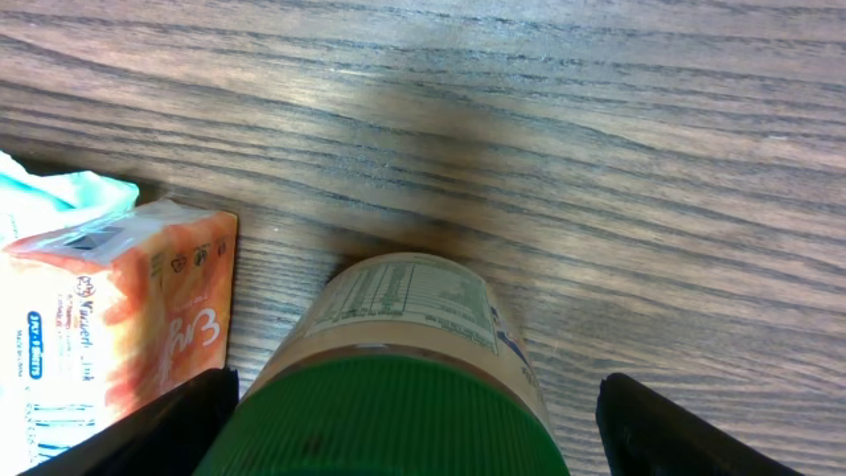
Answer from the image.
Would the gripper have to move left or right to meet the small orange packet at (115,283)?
left
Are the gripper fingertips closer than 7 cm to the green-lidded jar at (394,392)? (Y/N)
Y
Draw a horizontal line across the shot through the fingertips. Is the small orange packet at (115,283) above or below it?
above
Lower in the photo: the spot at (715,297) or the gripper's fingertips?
the gripper's fingertips
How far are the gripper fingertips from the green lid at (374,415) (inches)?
1.4 in
